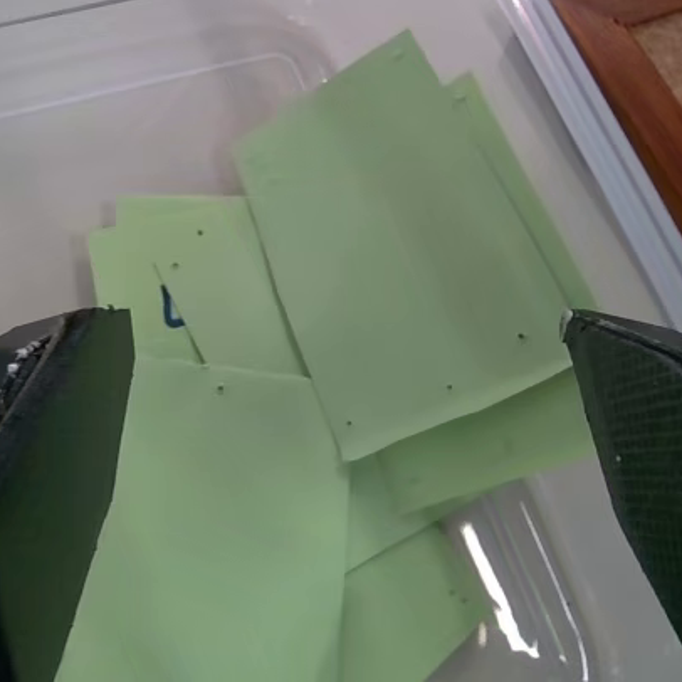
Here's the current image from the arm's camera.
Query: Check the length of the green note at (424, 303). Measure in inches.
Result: I'd put the green note at (424, 303) at 3.3 inches.
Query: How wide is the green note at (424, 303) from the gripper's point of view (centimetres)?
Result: My estimate is 5.4 centimetres.
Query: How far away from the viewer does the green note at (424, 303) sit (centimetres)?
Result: The camera is 14.4 centimetres from the green note at (424, 303).
